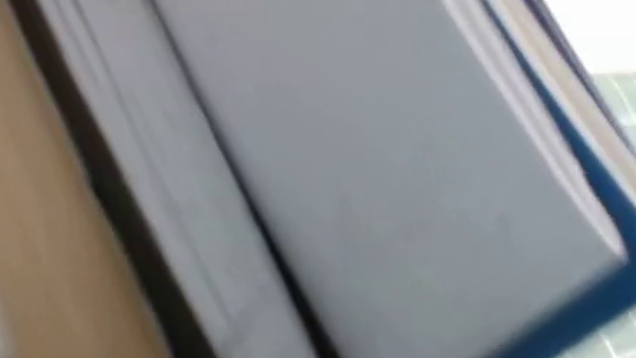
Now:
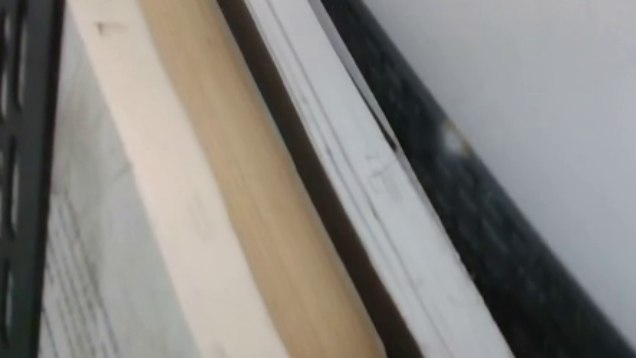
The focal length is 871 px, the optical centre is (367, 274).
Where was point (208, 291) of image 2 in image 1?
out of view
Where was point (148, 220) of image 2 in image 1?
out of view
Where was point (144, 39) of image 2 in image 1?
out of view
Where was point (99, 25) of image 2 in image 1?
out of view
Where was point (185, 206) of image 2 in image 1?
out of view
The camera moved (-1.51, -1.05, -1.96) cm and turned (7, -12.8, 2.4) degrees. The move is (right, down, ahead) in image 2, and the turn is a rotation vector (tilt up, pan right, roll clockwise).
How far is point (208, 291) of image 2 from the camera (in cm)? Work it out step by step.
Same point in image 1: out of view, so can't triangulate
Depth by eye: about 13.8 cm
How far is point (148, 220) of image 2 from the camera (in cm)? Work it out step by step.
Same point in image 1: out of view, so can't triangulate
Depth by eye: about 14.4 cm
